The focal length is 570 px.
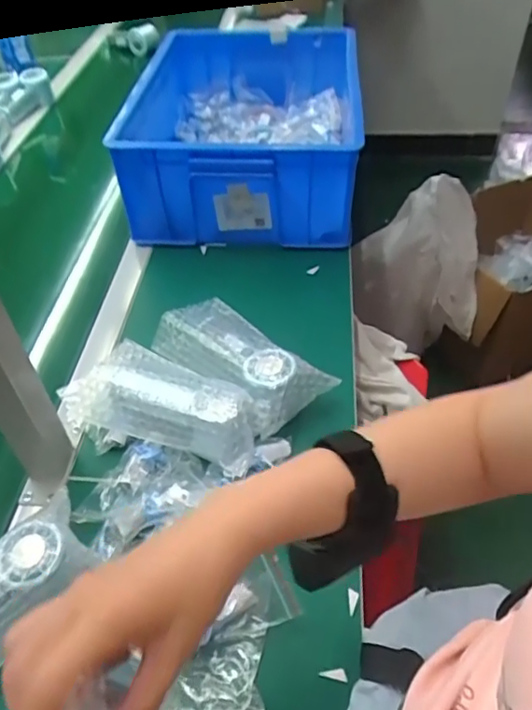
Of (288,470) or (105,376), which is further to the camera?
(105,376)

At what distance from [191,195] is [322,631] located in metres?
0.561

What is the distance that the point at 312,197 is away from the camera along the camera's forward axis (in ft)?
2.484

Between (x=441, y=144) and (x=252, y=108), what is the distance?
174.0 cm

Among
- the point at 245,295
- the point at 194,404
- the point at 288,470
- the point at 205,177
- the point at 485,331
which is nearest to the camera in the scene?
the point at 288,470

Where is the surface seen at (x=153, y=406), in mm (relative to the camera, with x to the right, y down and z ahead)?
(-113, 52, 575)

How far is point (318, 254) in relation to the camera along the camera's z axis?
2.755ft

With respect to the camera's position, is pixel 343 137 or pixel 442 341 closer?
pixel 343 137

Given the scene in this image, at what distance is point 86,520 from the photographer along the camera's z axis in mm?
541

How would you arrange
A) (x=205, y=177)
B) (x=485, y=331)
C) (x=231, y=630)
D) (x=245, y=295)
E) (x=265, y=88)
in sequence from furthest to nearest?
(x=485, y=331)
(x=265, y=88)
(x=245, y=295)
(x=205, y=177)
(x=231, y=630)

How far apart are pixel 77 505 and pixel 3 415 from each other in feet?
0.387

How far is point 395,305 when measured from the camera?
55.80 inches

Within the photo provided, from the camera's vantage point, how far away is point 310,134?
91.5 centimetres

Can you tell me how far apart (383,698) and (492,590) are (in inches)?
4.66

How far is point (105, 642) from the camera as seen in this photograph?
250 mm

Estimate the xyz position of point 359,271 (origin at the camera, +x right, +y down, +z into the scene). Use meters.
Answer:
(0.221, -0.197, 1.345)

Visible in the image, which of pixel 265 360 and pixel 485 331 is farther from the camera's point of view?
pixel 485 331

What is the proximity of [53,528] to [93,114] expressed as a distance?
38.74 inches

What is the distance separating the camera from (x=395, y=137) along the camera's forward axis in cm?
262.4

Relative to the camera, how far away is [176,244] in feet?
2.745

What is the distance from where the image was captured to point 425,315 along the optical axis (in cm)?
143.9

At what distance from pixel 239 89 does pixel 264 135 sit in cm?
15.5

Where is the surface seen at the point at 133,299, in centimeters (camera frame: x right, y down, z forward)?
(-20.0, -8.4, 85.7)
